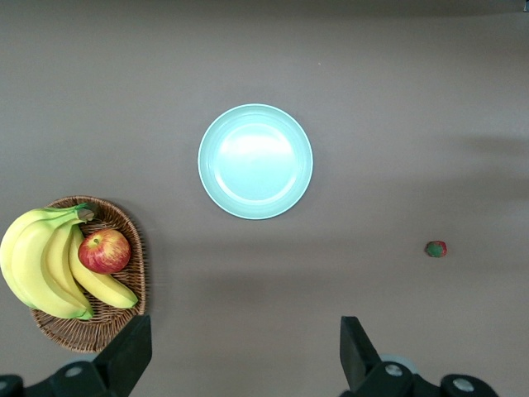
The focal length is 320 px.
If you rescaled a life-size picture of the pale mint-green plate seen at (254, 152) to the real size of the red apple, would it get smaller? Answer: yes
Is a small leftward camera yaw a good way to centre the red apple? Answer: yes
To blur out the red apple for privacy, which half of the image can stay sharp, left or right? Answer: right
If a gripper is opened to exactly fit the red apple and then used on the pale mint-green plate seen at (254, 152), would the opening be too wide or too narrow? Answer: too narrow
The brown wicker basket seen at (78, 335) would end up on which side, right or left, if the picture were turned through 360°? Answer: left
